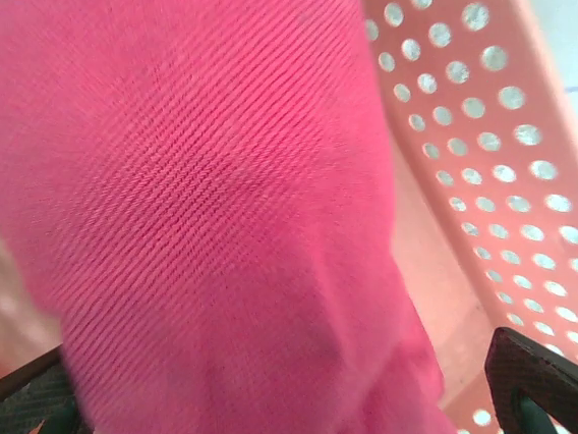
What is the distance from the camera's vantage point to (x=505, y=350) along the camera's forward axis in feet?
0.283

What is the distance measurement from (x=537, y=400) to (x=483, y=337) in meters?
0.165

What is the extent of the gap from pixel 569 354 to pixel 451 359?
5.6cm

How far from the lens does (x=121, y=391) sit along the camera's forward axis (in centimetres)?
8.0

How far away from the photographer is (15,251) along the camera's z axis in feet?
0.258

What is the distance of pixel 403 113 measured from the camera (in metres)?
0.190

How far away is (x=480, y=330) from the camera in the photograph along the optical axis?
22.2cm

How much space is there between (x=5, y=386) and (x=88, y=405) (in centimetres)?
1.8

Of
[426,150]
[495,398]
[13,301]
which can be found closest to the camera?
[495,398]

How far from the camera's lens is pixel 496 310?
0.218 m

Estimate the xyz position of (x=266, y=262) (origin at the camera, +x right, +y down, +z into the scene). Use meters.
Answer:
(-0.005, 0.009, 0.084)

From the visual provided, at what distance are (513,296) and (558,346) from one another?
0.108 ft

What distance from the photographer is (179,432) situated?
8.4 cm

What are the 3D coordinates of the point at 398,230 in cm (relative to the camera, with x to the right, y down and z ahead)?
(5.5, 0.7, 19.9)

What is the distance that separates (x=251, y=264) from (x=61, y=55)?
0.179 feet

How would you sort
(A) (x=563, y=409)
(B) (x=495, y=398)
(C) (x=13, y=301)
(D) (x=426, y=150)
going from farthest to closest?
(D) (x=426, y=150) → (C) (x=13, y=301) → (B) (x=495, y=398) → (A) (x=563, y=409)

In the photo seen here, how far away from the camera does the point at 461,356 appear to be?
8.61 inches

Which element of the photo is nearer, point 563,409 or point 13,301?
point 563,409

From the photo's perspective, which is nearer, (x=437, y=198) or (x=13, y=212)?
(x=13, y=212)

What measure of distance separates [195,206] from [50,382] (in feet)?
0.141

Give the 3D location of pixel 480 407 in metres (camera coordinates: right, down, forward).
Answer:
(0.102, 0.101, 0.211)

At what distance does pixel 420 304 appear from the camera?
206 millimetres

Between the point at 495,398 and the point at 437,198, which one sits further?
the point at 437,198
